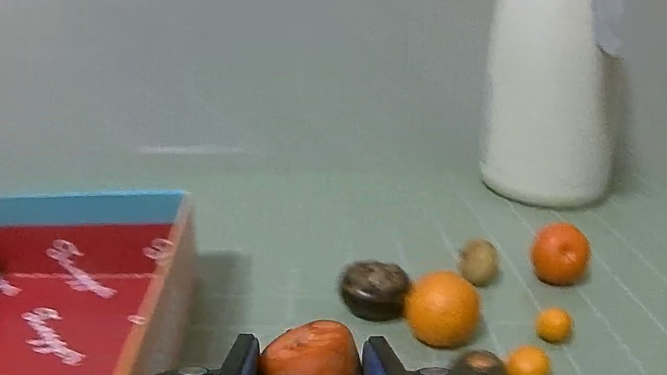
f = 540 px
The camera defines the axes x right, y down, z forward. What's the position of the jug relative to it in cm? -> 19.2, -6.2, 40.0
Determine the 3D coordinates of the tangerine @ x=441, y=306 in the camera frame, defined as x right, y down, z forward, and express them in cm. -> 6.1, 4.0, 24.4
